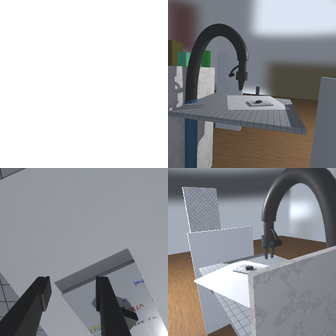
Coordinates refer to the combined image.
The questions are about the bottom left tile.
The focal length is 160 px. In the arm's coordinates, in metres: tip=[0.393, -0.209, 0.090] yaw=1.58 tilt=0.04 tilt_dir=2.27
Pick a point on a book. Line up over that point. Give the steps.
Book: pixel (127, 299)
Going straight down, the gripper lands at: (78, 234)
Error right in the picture ≈ 0.072 m
Error up in the picture ≈ -0.104 m
Picture right, in the arm's axes = (cos(yaw), sin(yaw)) = (cos(1.58), sin(1.58)) = (-0.009, 1.000)
Picture up, in the arm's axes = (-sin(yaw), cos(yaw)) = (-1.000, -0.009)
Move = error right × picture right + error up × picture up = 0.072 × (-0.009, 1.000) + (-0.104) × (-1.000, -0.009) = (0.103, 0.073) m
New position = tip + move = (0.393, -0.209) + (0.103, 0.073) = (0.496, -0.136) m
Length of the move = √(0.103² + 0.073²) = 0.126 m
Lined up already (within 0.02 m)? 0.126 ≥ 0.02, so no
